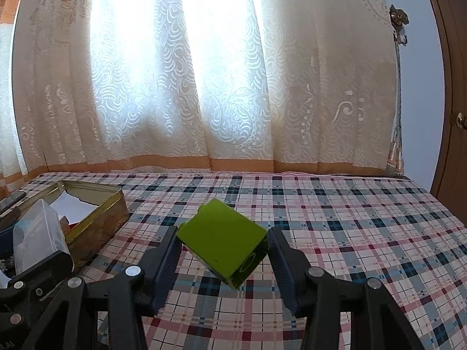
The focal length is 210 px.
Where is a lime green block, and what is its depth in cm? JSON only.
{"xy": [230, 244], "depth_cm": 9.7}
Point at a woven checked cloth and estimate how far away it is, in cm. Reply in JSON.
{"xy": [359, 229], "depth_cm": 25.2}
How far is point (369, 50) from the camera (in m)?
0.30
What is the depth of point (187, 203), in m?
0.35
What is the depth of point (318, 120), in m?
0.39
